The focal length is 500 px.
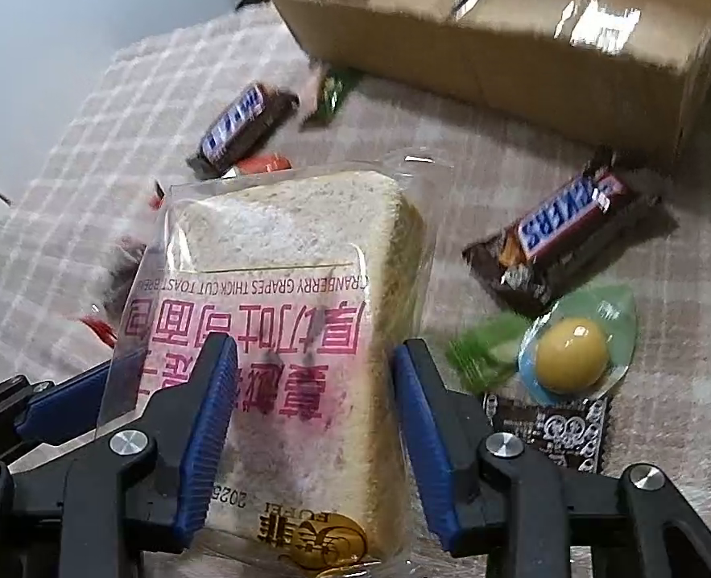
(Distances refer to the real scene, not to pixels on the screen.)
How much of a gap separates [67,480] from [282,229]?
87 mm

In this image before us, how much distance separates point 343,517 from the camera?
102 millimetres

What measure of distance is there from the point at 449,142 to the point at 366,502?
18.6 cm

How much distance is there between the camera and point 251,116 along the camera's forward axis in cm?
28.4

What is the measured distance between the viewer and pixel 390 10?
20.3 centimetres

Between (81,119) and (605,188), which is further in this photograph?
(81,119)

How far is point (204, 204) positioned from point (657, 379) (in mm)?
167

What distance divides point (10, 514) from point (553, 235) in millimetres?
182

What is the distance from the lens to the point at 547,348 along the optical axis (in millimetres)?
161

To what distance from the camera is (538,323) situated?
0.585 feet

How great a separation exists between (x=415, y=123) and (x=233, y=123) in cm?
11.3

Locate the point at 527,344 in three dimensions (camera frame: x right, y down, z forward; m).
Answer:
(0.063, 0.021, 0.176)

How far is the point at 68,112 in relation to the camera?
0.470 metres

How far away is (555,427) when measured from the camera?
15.3 cm

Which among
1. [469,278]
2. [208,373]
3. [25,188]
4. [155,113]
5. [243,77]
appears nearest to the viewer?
[208,373]

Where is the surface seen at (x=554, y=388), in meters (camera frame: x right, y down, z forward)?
(0.069, 0.035, 0.160)

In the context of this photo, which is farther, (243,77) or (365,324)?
(243,77)

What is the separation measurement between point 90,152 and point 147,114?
7.0 centimetres

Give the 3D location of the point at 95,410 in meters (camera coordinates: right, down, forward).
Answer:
(-0.083, 0.042, 0.143)

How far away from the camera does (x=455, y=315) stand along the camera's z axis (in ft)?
0.649

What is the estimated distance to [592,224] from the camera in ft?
0.567

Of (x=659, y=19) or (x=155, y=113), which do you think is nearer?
(x=659, y=19)

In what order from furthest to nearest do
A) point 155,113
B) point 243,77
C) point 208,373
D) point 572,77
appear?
1. point 155,113
2. point 243,77
3. point 572,77
4. point 208,373
